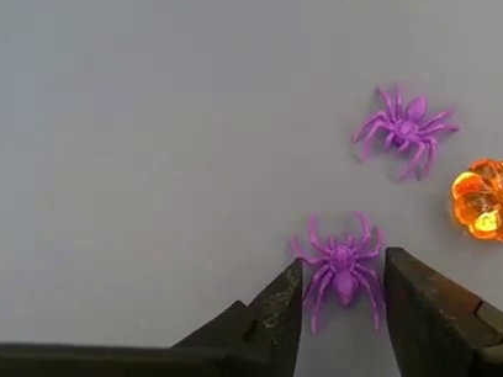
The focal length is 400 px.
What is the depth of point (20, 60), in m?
0.133
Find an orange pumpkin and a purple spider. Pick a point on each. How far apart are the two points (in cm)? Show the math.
Orange pumpkin: pixel (496, 201), depth ~ 10.7 cm
Purple spider: pixel (343, 274), depth ~ 10.9 cm
Gap across the image ~ 4.6 cm
Depth gap = 10.9 - 10.7 = 0.2 cm
Distance = sqrt(gap across the image**2 + depth gap**2) = sqrt(4.6**2 + 0.2**2) = 4.6 cm
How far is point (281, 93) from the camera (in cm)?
12.9
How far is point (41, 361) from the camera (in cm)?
3.5
